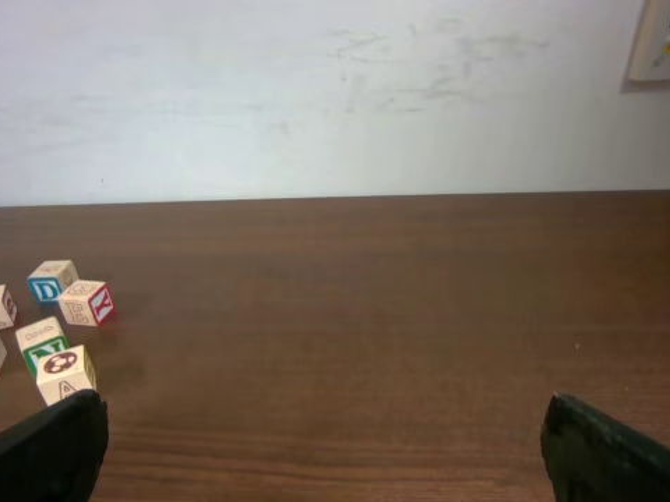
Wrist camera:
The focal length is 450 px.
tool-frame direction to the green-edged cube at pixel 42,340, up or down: down
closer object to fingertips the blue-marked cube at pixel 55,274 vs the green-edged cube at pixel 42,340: green-edged cube
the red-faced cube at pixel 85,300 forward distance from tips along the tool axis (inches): 10.3
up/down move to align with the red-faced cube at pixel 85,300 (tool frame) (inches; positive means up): -5.1
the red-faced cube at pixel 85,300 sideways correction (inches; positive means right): -8.1
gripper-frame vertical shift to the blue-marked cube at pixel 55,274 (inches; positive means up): -5.0
